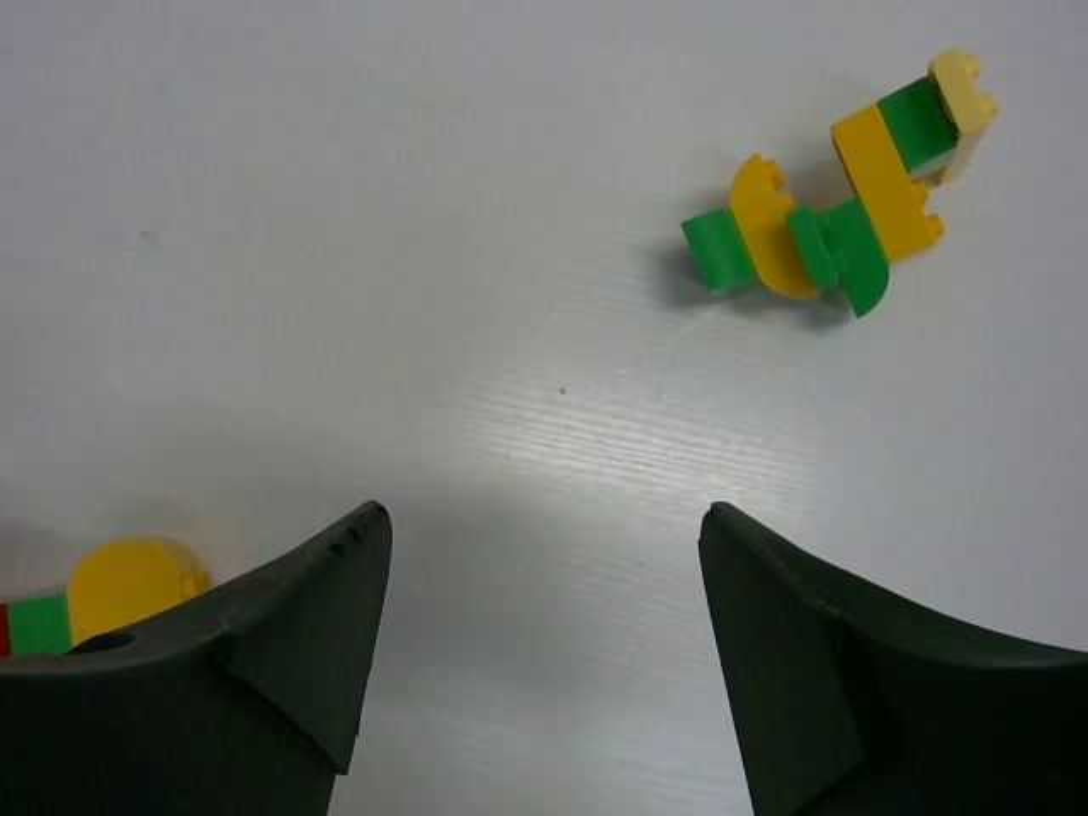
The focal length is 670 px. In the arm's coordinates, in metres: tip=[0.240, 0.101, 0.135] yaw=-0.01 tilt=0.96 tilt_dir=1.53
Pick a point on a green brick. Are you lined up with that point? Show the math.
Green brick: at (39, 628)
Going straight down, the gripper lands at: (527, 504)
Gap right in the picture ≈ -0.186 m
Gap up in the picture ≈ -0.045 m
Picture right, in the arm's axes = (cos(yaw), sin(yaw)) = (cos(-0.01), sin(-0.01)) = (1.000, -0.010)
Picture up, in the arm's axes = (-sin(yaw), cos(yaw)) = (0.010, 1.000)
Move = gap right × picture right + gap up × picture up = -0.186 × (1.000, -0.010) + (-0.045) × (0.010, 1.000) = (-0.186, -0.043) m
Target = tip + move = (0.240, 0.101) + (-0.186, -0.043) = (0.054, 0.058) m
Length of the move = √((-0.186)² + (-0.043)²) = 0.191 m
Lined up (within 0.02 m)? 0.191 ≥ 0.02, so no
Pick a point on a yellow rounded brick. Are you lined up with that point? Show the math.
Yellow rounded brick: at (130, 578)
Going straight down, the gripper lands at: (527, 504)
Gap right in the picture ≈ -0.154 m
Gap up in the picture ≈ -0.028 m
Picture right, in the arm's axes = (cos(yaw), sin(yaw)) = (cos(-0.01), sin(-0.01)) = (1.000, -0.010)
Picture up, in the arm's axes = (-sin(yaw), cos(yaw)) = (0.010, 1.000)
Move = gap right × picture right + gap up × picture up = -0.154 × (1.000, -0.010) + (-0.028) × (0.010, 1.000) = (-0.154, -0.026) m
Target = tip + move = (0.240, 0.101) + (-0.154, -0.026) = (0.086, 0.075) m
Length of the move = √((-0.154)² + (-0.026)²) = 0.156 m
Lined up (within 0.02 m)? 0.156 ≥ 0.02, so no
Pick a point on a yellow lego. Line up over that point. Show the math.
Yellow lego: at (760, 208)
Going straight down, the gripper lands at: (527, 504)
Gap right in the picture ≈ 0.095 m
Gap up in the picture ≈ 0.122 m
Picture right, in the arm's axes = (cos(yaw), sin(yaw)) = (cos(-0.01), sin(-0.01)) = (1.000, -0.010)
Picture up, in the arm's axes = (-sin(yaw), cos(yaw)) = (0.010, 1.000)
Move = gap right × picture right + gap up × picture up = 0.095 × (1.000, -0.010) + 0.122 × (0.010, 1.000) = (0.096, 0.121) m
Target = tip + move = (0.240, 0.101) + (0.096, 0.121) = (0.336, 0.222) m
Length of the move = √(0.096² + 0.121²) = 0.154 m
Lined up already (within 0.02 m)? 0.154 ≥ 0.02, so no
